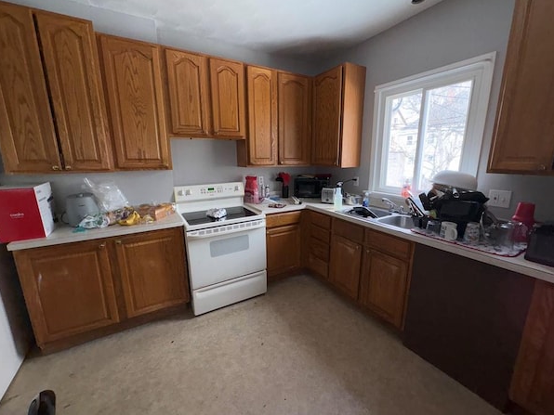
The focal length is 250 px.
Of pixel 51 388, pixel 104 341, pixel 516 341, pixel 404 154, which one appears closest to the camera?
pixel 516 341

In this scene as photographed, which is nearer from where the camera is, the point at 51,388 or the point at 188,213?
the point at 51,388

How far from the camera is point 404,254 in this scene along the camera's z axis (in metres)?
1.81

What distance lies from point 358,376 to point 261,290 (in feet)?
3.73

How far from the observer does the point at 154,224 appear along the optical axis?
1.99m

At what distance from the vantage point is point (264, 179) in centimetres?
304

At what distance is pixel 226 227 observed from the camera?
2182 millimetres

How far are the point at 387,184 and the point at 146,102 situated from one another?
235cm

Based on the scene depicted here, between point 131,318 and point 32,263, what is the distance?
81 cm

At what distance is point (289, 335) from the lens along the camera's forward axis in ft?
6.58

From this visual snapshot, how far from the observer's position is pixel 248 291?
95.9 inches

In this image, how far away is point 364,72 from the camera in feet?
8.52

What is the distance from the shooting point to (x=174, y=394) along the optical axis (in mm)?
1544

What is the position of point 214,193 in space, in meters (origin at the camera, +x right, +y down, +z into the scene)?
(-0.67, -0.15, 2.67)

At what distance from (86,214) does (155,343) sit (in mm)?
1120

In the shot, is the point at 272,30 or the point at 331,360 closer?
the point at 331,360

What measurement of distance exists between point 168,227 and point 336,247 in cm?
151

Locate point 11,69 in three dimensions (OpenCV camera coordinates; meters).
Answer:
(-1.70, -0.89, 1.61)

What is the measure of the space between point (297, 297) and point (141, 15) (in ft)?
9.36

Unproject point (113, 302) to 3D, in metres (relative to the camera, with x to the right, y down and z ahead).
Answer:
(-1.26, 0.73, 1.95)

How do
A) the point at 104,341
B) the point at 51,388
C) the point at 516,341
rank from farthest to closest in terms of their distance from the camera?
1. the point at 104,341
2. the point at 51,388
3. the point at 516,341

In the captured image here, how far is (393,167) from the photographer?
99.6 inches

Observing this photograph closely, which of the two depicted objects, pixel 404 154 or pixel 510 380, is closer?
pixel 510 380
